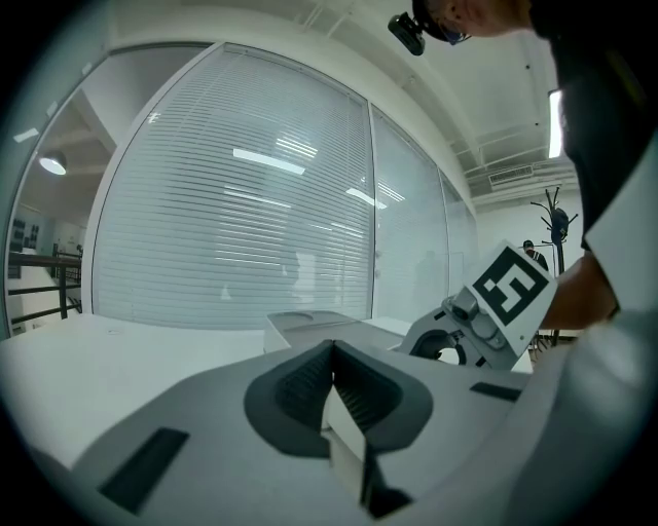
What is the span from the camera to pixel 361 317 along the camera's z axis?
68.7cm

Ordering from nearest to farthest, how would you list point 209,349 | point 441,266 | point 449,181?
point 209,349 < point 441,266 < point 449,181

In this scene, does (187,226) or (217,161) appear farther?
(217,161)

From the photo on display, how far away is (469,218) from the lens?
196.9cm

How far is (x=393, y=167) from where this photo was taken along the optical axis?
879mm

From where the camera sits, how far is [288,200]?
52.8 cm

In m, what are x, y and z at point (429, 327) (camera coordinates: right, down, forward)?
(0.129, 0.082, 0.171)

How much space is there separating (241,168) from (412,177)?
1142 millimetres

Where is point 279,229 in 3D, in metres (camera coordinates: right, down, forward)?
(-0.171, -0.116, 0.510)

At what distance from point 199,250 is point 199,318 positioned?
8.03 inches

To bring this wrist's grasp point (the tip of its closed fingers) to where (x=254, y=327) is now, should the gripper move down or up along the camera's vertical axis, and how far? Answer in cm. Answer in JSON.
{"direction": "down", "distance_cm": 15.5}

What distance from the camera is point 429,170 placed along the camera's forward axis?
120.3 centimetres

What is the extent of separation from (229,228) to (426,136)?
2155 mm

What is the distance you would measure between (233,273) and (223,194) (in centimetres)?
25.2

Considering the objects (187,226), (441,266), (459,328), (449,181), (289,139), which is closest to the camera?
(459,328)

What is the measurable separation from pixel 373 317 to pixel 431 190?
1238mm

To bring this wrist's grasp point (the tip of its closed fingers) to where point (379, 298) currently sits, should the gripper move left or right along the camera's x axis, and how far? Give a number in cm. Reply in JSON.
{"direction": "right", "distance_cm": 24.4}

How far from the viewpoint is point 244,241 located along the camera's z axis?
44.7 centimetres

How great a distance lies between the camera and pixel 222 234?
41.1 cm

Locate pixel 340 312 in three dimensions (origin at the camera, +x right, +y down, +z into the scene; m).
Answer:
(0.049, 0.207, 0.631)

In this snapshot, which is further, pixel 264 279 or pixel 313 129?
pixel 313 129

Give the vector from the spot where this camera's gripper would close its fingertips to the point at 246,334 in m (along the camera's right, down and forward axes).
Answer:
(-0.260, 0.163, 0.306)

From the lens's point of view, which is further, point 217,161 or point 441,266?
point 441,266

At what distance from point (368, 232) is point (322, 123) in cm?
59.9

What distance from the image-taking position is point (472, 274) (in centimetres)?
188.7

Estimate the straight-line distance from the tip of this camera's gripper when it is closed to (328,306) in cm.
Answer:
50.8

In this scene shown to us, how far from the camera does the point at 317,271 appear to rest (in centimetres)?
58.3
